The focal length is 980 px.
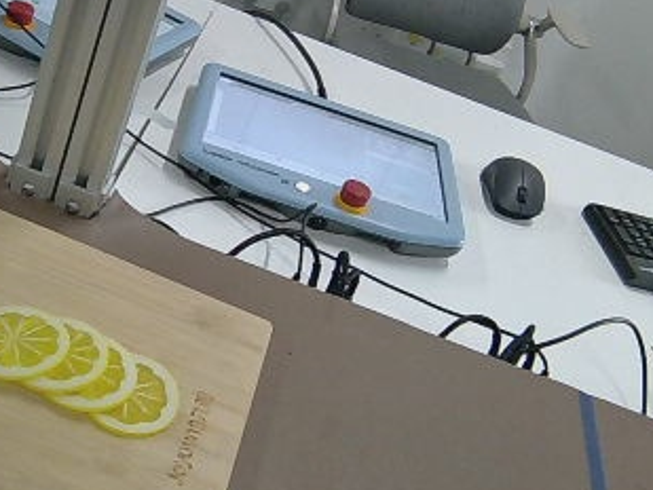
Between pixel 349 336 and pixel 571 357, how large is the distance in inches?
13.62

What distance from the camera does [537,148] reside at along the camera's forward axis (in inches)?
51.39

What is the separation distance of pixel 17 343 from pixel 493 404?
0.327 meters

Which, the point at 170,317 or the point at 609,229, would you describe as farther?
the point at 609,229

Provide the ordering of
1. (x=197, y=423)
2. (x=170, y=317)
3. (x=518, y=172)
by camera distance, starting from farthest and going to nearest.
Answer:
(x=518, y=172) → (x=170, y=317) → (x=197, y=423)

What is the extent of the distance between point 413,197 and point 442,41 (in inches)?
54.69

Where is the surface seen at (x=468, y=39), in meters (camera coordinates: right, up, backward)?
(0.326, 0.480, -2.315)

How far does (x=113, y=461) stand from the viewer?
1.615 feet

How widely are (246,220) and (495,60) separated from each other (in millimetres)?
1731

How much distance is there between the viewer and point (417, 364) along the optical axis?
0.683m

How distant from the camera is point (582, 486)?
650 millimetres

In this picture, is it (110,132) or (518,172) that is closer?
(110,132)

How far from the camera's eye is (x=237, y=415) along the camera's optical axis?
55.4 cm

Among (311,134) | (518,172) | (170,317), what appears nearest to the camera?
(170,317)

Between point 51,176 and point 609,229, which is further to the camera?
point 609,229

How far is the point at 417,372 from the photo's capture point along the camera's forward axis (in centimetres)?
67.4

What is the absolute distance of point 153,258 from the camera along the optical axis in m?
0.646

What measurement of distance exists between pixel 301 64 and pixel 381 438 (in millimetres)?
713

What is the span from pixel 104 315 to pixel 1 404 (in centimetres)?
9.7

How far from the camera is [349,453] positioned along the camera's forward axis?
59.0cm

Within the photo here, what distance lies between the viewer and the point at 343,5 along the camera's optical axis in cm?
221.6

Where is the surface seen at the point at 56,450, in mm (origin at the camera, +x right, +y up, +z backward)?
(-136, -104, -482)

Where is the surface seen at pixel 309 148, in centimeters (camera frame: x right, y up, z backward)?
(-1.8, 10.0, -102.0)
